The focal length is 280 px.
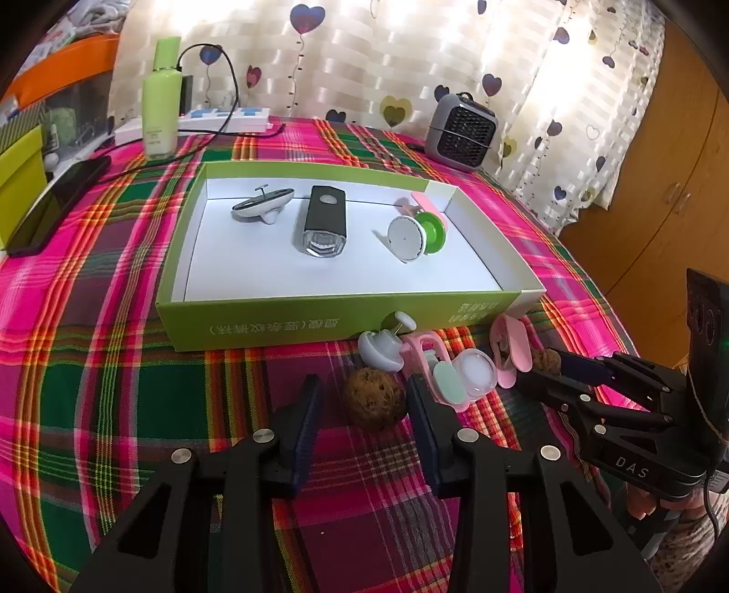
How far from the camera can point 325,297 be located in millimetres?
115

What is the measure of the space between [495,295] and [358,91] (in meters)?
0.524

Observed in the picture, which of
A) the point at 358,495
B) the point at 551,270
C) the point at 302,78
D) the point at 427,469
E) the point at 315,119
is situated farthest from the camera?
the point at 315,119

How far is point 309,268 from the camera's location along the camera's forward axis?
17.4cm

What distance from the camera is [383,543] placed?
88mm

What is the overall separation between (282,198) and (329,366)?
11.9cm

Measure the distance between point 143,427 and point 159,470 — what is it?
0.055m

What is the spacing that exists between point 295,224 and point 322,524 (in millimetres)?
189

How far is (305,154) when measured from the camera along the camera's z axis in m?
0.293

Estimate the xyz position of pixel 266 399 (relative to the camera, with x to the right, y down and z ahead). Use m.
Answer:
(-0.044, 0.040, 0.117)

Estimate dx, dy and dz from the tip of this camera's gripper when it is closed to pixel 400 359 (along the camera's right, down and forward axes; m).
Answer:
(0.018, -0.011, 0.002)

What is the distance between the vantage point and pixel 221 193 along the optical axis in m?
0.193

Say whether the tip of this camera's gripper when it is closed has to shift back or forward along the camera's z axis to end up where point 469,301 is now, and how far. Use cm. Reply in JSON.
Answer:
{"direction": "forward", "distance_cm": 2.1}

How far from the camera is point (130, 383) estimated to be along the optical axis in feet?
0.317

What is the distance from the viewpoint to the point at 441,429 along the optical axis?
0.081 m

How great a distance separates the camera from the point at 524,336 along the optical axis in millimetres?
160

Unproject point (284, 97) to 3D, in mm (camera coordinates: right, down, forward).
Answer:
(-150, -403, 405)

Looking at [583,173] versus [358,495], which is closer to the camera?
[358,495]

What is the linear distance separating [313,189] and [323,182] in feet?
0.084

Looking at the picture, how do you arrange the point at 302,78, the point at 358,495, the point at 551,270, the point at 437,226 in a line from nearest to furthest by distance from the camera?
1. the point at 358,495
2. the point at 437,226
3. the point at 551,270
4. the point at 302,78

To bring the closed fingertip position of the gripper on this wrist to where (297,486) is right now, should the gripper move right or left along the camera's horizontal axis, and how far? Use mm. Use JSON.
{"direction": "left", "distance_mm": 18}

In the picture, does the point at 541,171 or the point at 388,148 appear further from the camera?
the point at 541,171

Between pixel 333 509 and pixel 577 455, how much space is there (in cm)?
16.7

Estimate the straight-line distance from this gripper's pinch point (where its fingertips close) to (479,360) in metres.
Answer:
0.064

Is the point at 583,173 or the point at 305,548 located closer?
the point at 305,548

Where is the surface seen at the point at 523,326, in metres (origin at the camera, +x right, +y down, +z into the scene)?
(0.107, 0.011, 0.168)

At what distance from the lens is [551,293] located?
0.835 ft
